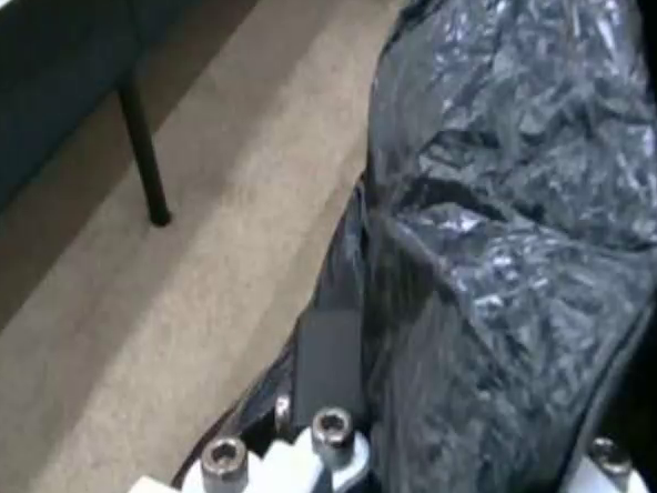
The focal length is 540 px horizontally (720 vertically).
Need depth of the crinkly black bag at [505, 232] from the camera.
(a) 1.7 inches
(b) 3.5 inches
(b) 3.5 inches
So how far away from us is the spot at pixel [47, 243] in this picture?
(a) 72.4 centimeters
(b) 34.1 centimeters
(a) 72.4 centimeters
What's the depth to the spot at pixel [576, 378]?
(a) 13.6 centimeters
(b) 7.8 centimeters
(b) 7.8 centimeters
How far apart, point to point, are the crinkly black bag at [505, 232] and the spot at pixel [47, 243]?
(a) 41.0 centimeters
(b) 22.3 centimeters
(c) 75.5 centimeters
(c) 75.5 centimeters
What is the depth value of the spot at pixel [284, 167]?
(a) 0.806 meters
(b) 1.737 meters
(a) 0.806 meters
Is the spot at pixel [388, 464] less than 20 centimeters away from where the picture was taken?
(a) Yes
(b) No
(a) Yes
